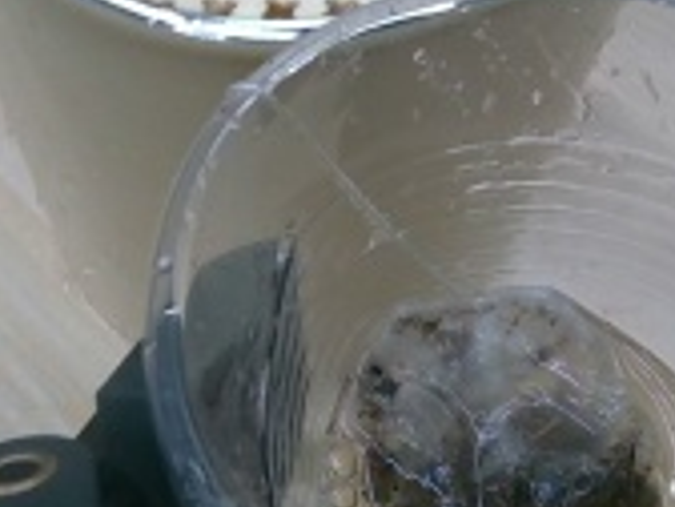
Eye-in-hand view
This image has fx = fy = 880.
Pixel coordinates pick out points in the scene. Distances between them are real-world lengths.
Measured point to point, the spot at x=142, y=444 and the spot at x=194, y=62 are 0.07 m apart.
The distance separating the spot at x=194, y=98 and the spot at x=158, y=179 is roughly 0.03 m.
The depth of the spot at x=194, y=62 is 0.13 m.
The scene depth at the spot at x=42, y=102 is 0.17 m.
The camera is separated from the spot at x=38, y=70 by 0.16 m.
From the viewpoint, the spot at x=194, y=98 is farther than the spot at x=142, y=444 by approximately 0.07 m.
